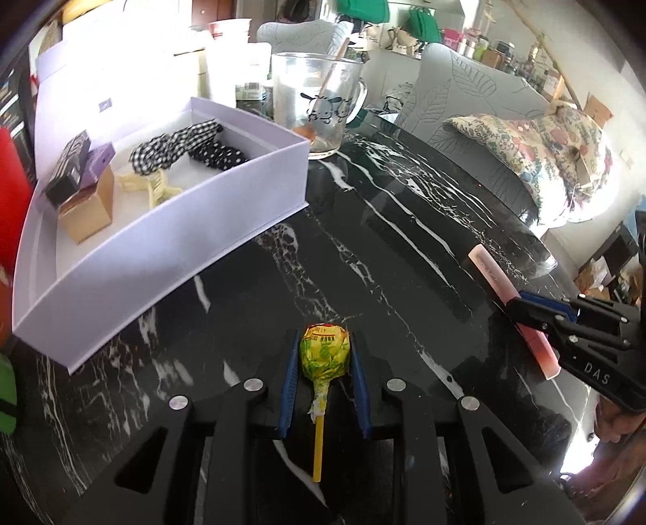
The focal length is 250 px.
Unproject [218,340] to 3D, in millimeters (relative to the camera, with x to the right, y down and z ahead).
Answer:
(-57, 37, 125)

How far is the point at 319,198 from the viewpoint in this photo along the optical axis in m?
0.203

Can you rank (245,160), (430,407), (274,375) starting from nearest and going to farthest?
(430,407) < (274,375) < (245,160)

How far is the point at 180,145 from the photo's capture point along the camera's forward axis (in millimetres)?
178

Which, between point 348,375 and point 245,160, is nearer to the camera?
point 348,375

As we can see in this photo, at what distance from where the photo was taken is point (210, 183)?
113 millimetres

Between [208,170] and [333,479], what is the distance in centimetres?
25.9

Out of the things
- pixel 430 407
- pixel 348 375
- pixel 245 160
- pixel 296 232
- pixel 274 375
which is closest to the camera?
pixel 430 407

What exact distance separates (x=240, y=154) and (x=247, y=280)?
0.122 metres

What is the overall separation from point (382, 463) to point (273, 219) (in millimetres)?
169

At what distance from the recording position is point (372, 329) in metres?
0.141

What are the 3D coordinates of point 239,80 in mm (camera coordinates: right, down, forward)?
(-148, -348, 328)

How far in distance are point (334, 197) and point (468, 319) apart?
14.7 centimetres

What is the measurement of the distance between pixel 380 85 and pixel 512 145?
2163 mm

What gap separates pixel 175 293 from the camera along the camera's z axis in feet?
0.448

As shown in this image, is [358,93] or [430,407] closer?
[430,407]

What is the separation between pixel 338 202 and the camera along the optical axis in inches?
7.97

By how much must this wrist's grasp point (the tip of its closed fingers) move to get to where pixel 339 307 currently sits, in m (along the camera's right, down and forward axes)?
(0.011, -0.015, 0.016)

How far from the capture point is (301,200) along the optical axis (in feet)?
0.608

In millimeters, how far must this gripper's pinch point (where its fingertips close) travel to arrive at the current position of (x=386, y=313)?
45

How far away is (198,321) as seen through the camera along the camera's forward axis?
12.9cm

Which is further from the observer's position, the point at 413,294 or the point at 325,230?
the point at 325,230

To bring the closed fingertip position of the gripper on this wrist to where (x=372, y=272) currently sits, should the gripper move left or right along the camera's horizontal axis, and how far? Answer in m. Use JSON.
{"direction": "right", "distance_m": 0.035}

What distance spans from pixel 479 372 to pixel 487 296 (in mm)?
66

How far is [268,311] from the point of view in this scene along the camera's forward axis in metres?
0.139

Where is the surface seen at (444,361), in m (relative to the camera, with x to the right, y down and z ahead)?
(0.075, 0.054, 0.132)

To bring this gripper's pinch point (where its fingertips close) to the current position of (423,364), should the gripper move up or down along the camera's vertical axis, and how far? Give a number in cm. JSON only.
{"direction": "down", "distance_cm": 1.9}
